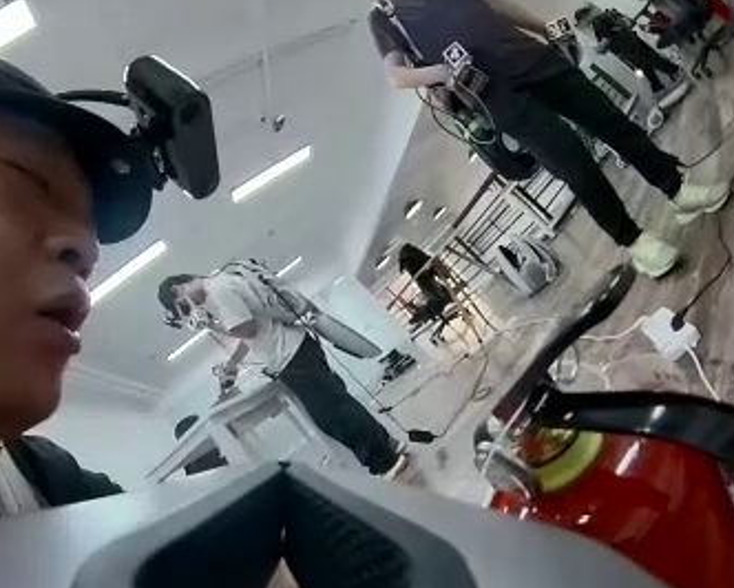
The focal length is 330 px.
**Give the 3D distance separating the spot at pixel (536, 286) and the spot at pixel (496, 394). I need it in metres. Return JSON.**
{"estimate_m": 1.133}

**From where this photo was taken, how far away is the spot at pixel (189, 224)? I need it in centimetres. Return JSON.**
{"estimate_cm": 423.7}

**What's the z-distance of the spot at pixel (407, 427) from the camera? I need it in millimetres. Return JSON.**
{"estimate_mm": 2056}

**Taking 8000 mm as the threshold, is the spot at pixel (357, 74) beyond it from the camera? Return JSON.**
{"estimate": false}

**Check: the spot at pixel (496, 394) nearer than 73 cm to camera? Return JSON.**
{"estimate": false}

